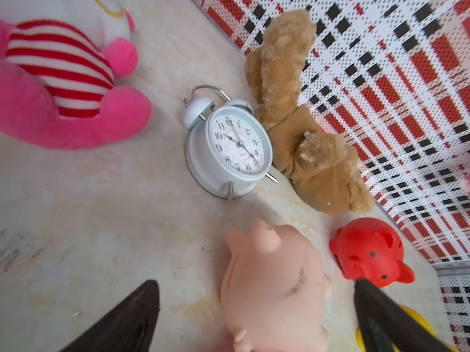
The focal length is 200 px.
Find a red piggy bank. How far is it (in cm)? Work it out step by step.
Pixel: (366, 246)
Opposite edges: (340, 267), (402, 243)
Span in the image = sqrt((402 - 340)**2 + (267 - 243)**2) = 66 px
Physical span ~ 10.5 cm
Distance from the camera = focal length * physical span / span in the image = 200 * 10.5 / 66 = 31.8 cm
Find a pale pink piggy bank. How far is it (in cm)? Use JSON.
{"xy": [277, 288], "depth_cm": 17.4}
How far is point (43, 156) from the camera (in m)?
0.182
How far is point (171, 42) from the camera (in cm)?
33.1
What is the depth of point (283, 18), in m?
0.254
